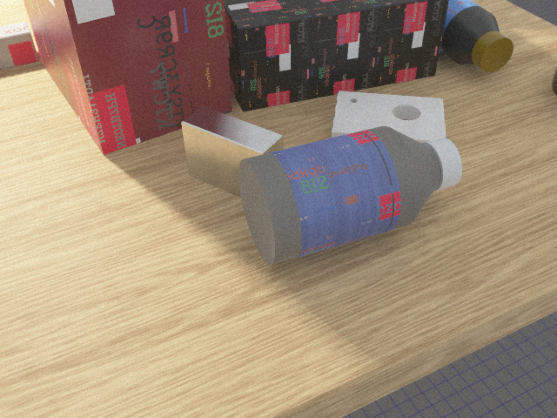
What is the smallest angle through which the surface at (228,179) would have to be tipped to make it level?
Around 90°
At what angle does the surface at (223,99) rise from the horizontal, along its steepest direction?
Around 90°
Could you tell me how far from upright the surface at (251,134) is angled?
Around 90°
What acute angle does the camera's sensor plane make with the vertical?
Around 42°
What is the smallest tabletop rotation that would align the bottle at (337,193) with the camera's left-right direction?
Around 21°
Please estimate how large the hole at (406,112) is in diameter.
Around 2 cm
